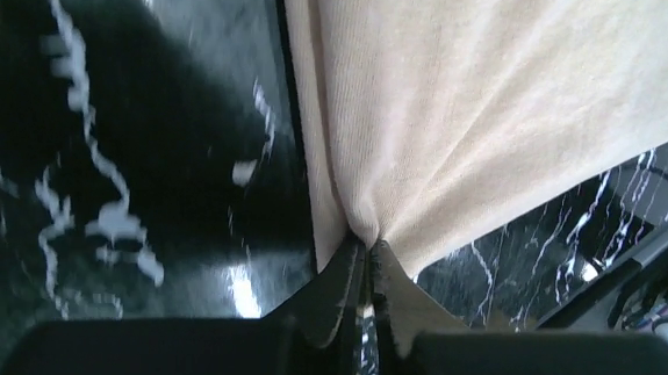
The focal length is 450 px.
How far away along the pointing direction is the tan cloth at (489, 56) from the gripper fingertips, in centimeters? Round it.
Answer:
Around 5 cm
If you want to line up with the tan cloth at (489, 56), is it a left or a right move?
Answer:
Right
